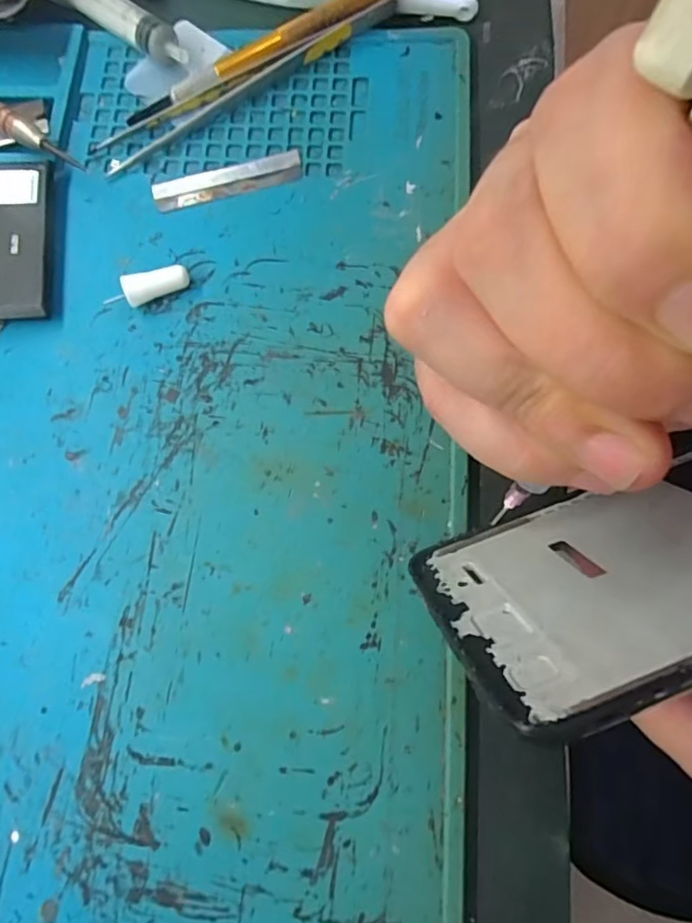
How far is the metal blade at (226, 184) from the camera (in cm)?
21.0
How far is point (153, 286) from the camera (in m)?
0.193
